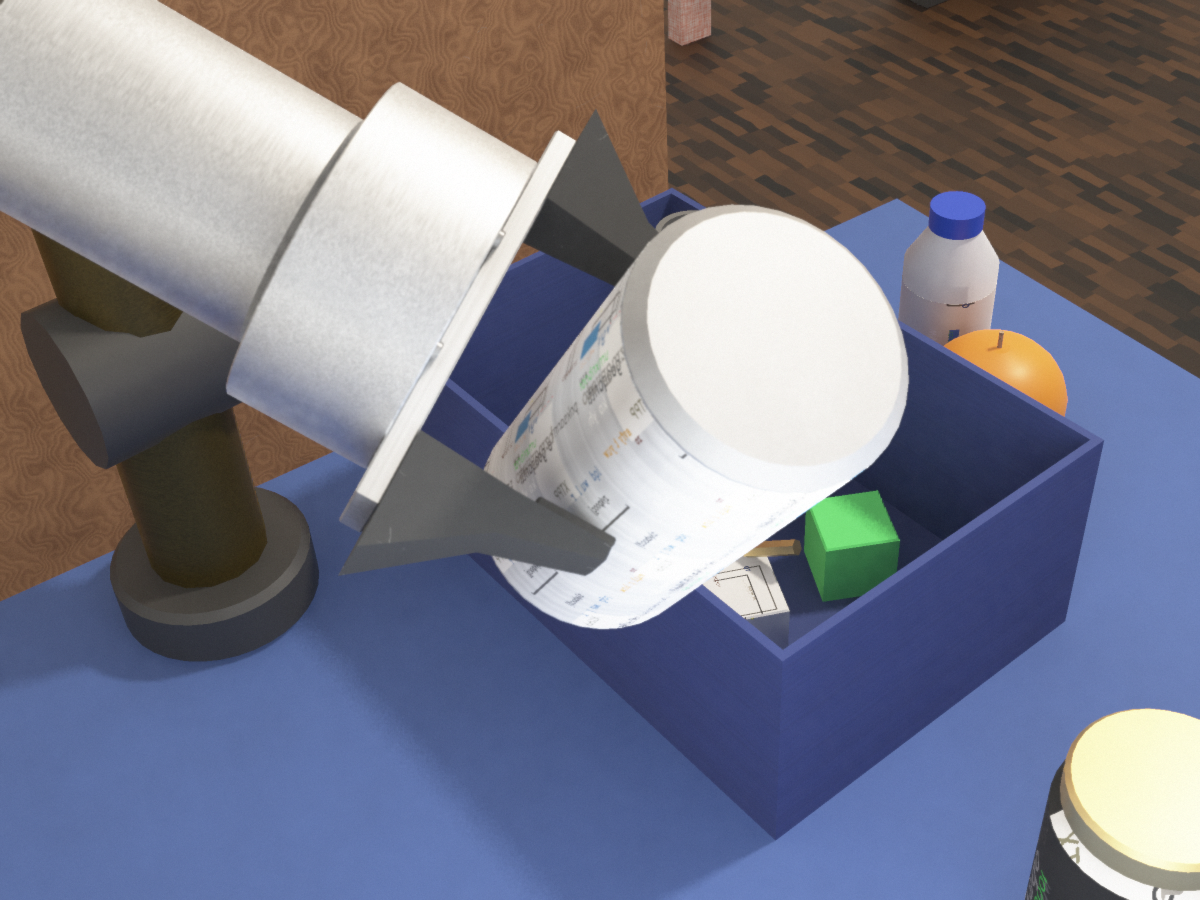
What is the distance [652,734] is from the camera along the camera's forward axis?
0.725 metres

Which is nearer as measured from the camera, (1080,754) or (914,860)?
(1080,754)

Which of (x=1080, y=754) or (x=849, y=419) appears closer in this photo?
(x=849, y=419)

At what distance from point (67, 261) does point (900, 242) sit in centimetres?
58.1

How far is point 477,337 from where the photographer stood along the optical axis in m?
0.825

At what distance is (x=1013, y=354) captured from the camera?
2.668 feet

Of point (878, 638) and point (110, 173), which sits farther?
point (878, 638)

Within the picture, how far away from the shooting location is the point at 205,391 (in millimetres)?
690

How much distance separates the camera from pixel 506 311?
830mm

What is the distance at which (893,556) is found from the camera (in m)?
0.765

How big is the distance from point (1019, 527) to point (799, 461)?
398 millimetres

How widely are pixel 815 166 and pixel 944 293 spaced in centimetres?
173.8

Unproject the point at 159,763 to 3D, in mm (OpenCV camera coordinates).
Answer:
(-211, 150, 727)

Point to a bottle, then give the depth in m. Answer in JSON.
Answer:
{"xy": [950, 271], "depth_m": 0.846}

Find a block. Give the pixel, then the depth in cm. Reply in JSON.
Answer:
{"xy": [850, 544], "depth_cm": 75.7}

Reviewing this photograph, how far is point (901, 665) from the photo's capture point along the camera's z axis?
2.195ft

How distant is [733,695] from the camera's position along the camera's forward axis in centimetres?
64.5

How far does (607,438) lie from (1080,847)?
0.297m

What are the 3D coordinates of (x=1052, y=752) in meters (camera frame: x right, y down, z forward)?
(0.210, 0.140, 0.705)
